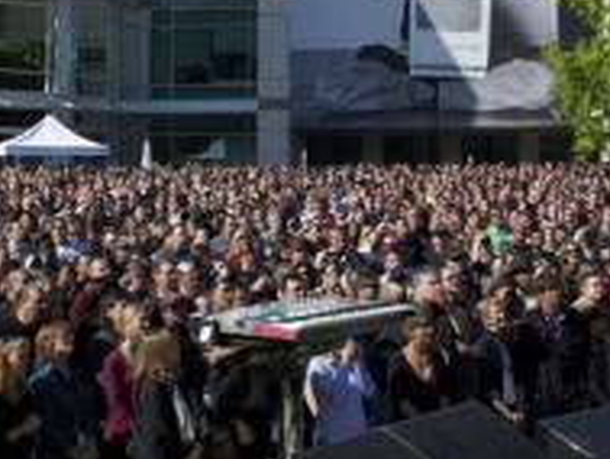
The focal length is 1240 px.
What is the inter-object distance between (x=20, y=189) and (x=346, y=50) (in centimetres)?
2474

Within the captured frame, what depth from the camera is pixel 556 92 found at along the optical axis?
135 feet

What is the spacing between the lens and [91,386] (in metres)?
9.42

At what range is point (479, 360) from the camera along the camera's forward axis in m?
10.0

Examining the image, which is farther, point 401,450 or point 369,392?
point 369,392

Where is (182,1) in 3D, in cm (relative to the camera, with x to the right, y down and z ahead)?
(-454, -861, 4758)

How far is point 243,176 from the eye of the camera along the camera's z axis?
2577cm

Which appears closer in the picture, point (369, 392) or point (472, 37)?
point (369, 392)

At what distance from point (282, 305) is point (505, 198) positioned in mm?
16635

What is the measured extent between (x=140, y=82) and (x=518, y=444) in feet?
138

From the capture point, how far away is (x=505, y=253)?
560 inches

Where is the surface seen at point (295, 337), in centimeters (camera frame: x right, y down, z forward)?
(-2, 34, 399)

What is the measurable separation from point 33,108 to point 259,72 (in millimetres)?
8956

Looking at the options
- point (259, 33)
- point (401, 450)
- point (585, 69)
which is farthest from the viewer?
point (259, 33)

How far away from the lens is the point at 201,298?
11.6 meters

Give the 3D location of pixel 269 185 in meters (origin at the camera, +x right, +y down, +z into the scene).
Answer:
(-0.64, -0.85, 24.32)

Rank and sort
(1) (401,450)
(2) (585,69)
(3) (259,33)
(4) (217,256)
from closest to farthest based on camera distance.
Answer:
(1) (401,450) → (4) (217,256) → (2) (585,69) → (3) (259,33)

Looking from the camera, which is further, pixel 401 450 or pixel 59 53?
pixel 59 53

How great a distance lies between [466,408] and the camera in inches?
236

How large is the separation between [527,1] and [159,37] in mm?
13916

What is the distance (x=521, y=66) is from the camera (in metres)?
45.2

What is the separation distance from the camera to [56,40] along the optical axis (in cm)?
4238

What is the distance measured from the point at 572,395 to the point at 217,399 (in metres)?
3.46
